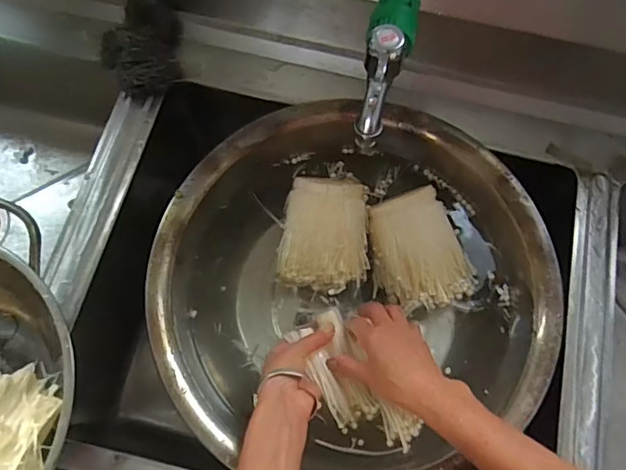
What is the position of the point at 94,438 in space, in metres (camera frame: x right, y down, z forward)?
(-0.244, 0.227, 0.568)

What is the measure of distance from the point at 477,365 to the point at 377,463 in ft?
0.500

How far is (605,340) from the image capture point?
0.501m

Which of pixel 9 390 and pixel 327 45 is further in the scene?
pixel 327 45

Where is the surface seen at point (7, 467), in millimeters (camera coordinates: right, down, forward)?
(-248, 188, 415)

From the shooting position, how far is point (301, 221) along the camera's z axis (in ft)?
1.859

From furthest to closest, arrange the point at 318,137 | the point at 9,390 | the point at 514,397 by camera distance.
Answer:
the point at 318,137, the point at 514,397, the point at 9,390

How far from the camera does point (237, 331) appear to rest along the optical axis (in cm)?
59.8

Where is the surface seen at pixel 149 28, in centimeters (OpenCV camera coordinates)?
(-18.6, -23.5, 57.7)

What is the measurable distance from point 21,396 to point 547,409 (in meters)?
0.496

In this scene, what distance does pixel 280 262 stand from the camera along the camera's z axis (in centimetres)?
57.3

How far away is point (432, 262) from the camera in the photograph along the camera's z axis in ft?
1.836

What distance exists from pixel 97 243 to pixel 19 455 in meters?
0.205

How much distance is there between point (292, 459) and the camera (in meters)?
0.434

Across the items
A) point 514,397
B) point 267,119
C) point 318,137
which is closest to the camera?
point 514,397

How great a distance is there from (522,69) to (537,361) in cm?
32.2

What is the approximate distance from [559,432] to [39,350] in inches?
20.24

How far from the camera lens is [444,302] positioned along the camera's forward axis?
564mm

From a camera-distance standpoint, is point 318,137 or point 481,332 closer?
point 481,332

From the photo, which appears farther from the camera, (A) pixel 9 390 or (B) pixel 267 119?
(B) pixel 267 119

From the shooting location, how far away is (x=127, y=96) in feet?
1.895

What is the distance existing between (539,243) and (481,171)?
0.321 ft

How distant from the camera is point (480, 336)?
0.566 m
